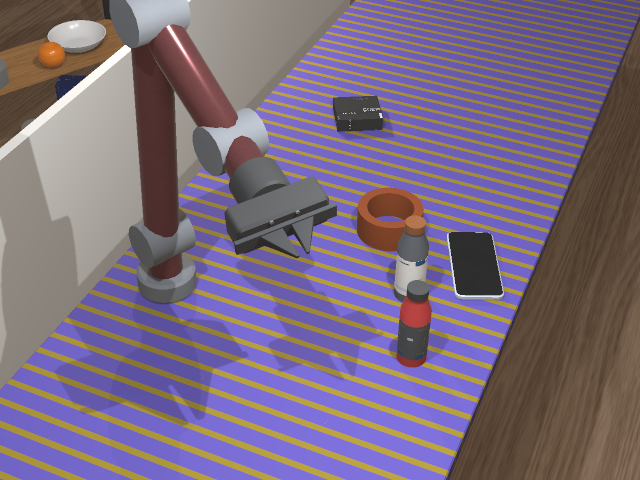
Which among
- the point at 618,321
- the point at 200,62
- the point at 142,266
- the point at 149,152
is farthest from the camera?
the point at 618,321

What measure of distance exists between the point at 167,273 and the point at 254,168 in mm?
342

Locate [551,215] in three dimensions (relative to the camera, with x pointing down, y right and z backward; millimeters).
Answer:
(-41, 388, -1693)

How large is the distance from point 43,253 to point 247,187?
629 millimetres

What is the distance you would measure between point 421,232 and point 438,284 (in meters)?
0.140

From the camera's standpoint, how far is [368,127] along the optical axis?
1878 mm

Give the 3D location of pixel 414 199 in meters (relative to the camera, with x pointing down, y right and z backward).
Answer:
(-0.066, 0.154, -1.643)

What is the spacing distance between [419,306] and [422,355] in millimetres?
93

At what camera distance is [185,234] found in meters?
1.472

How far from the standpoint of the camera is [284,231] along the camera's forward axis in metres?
1.194

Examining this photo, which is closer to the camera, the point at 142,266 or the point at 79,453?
the point at 79,453

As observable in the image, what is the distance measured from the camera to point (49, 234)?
1709mm

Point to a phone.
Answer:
(474,266)

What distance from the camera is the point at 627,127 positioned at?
10.283ft

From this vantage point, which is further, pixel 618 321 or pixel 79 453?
pixel 618 321

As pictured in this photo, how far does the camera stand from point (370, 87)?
2.001m

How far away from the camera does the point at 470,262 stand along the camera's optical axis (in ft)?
5.202

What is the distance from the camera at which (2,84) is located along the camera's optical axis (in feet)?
8.816
